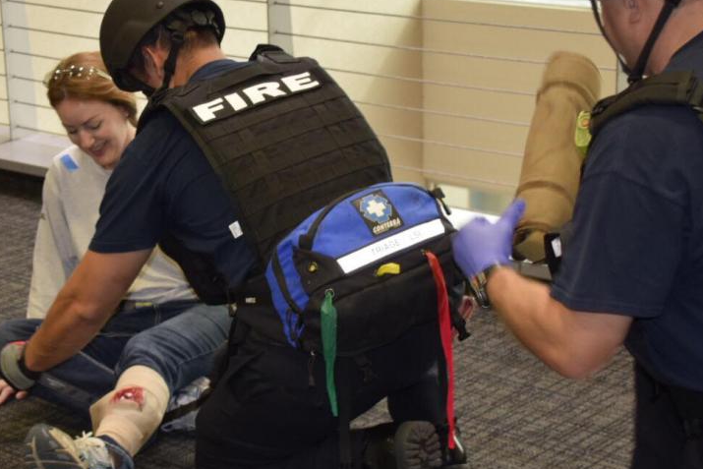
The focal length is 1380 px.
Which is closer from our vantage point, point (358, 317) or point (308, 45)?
point (358, 317)

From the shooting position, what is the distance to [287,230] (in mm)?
2776

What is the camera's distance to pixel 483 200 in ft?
42.7

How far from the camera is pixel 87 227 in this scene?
356cm

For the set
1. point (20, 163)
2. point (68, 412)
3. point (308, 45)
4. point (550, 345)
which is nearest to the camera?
point (550, 345)

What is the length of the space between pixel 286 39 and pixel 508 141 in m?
6.72

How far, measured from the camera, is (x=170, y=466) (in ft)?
10.8

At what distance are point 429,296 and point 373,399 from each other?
39 cm

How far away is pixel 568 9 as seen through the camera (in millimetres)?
10984

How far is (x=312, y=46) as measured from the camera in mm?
11220

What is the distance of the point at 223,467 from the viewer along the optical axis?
3.00 m

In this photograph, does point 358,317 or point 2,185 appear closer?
point 358,317

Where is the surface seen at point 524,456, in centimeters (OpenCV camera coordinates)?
(41, 52, 328)

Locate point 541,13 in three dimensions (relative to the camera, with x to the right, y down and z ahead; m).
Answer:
(1.52, -1.78, 11.19)

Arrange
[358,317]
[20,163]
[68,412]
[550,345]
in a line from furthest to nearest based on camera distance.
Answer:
[20,163]
[68,412]
[358,317]
[550,345]

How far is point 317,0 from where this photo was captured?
11319mm

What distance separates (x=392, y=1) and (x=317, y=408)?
928 cm

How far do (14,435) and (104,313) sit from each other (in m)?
0.67

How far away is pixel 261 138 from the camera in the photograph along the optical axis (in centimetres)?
283

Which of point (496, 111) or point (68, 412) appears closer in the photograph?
point (68, 412)

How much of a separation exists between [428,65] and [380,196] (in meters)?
9.72

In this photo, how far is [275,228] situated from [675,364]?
0.91 meters

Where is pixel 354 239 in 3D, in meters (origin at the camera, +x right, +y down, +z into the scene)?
(0.01, 0.01, 2.64)
